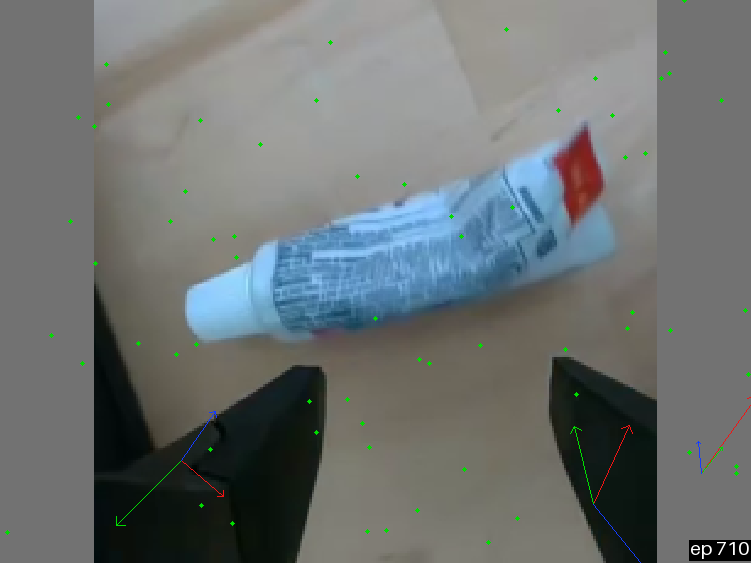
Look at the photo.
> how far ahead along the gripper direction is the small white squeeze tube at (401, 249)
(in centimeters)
1.5
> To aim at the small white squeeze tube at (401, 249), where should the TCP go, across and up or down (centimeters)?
left by 0.7 / up by 2.4
